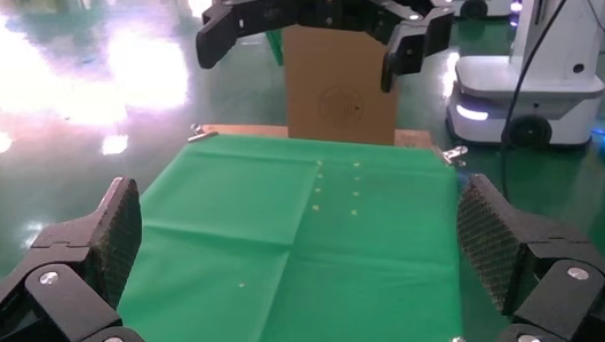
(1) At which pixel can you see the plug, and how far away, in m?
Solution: I can't spot any plug.
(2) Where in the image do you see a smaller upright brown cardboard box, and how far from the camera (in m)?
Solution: (340, 87), 1.67 metres
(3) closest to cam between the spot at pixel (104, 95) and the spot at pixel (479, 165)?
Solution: The spot at pixel (479, 165), I think.
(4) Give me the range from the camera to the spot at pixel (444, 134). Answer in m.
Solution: Maybe 2.43 metres.
